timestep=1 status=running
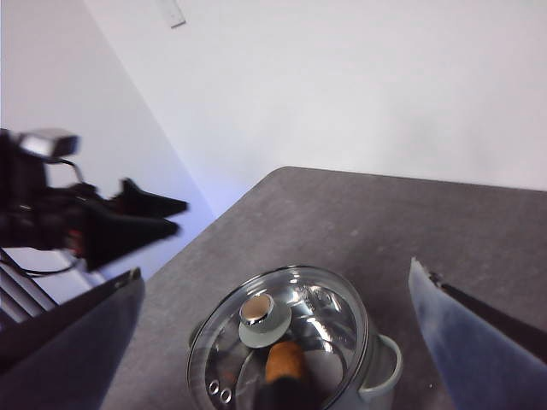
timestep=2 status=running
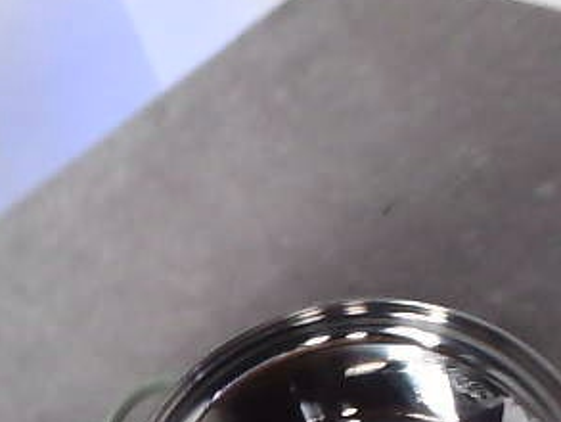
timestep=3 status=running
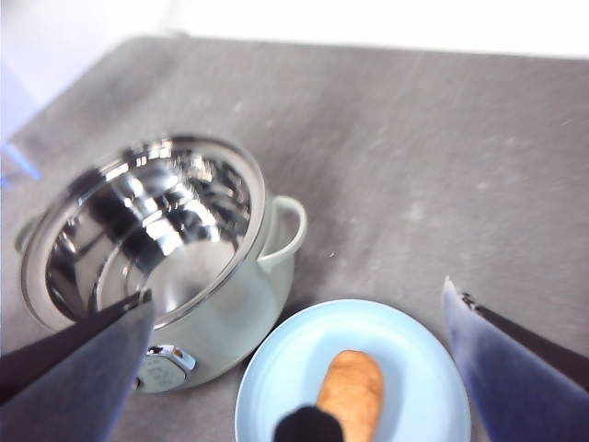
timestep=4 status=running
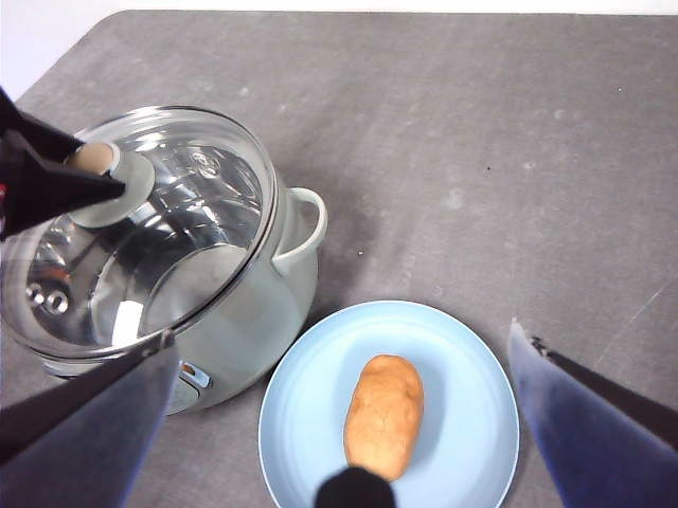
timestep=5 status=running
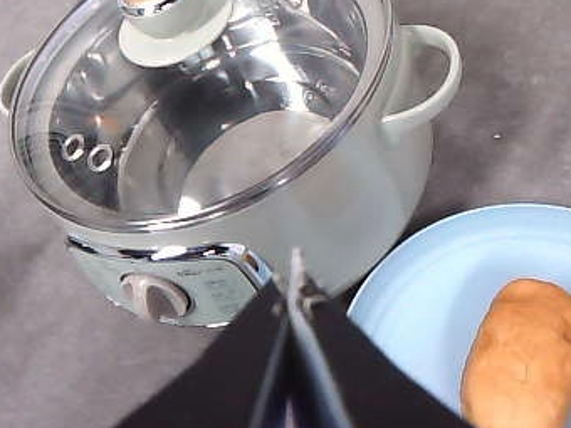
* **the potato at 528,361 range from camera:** 36.5 cm
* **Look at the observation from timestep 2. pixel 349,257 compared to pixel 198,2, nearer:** pixel 349,257
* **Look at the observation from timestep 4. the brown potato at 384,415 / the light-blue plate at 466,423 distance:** 7.9 cm
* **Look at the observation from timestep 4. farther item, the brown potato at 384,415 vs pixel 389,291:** pixel 389,291
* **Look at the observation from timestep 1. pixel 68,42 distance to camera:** 124.1 cm
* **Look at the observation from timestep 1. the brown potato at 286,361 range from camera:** 47.9 cm
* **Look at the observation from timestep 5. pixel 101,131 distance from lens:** 51.1 cm
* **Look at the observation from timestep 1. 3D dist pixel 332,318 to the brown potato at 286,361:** 10.5 cm
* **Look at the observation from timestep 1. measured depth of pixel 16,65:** 115.9 cm
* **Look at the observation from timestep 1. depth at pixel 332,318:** 55.3 cm
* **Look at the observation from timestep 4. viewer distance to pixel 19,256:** 40.1 cm
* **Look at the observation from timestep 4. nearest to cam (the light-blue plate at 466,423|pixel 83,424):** pixel 83,424
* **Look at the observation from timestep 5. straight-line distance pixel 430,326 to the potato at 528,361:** 8.7 cm
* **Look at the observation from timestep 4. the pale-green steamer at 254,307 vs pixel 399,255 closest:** the pale-green steamer at 254,307
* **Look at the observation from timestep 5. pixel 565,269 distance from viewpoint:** 43.8 cm
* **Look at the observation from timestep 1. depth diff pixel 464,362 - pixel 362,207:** -75.4 cm
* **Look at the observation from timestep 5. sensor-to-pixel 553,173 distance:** 48.4 cm
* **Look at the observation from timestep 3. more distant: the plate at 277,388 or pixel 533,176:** pixel 533,176
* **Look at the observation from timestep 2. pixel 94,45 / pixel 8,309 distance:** 89.8 cm
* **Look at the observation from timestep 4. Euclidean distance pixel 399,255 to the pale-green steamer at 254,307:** 17.5 cm
